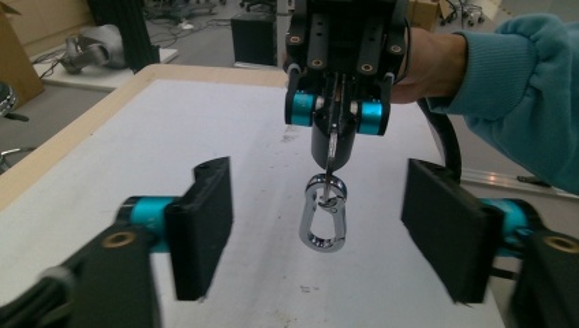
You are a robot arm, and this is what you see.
the spot at (518, 118) camera distance: 24 centimetres.
range to the spot at (537, 93): 23 centimetres.
the spot at (316, 64) camera depth: 15 centimetres.
the spot at (262, 94) or the spot at (520, 186) farther away: The spot at (520, 186).
distant one of the spot at (66, 56), the spot at (339, 40): The spot at (66, 56).
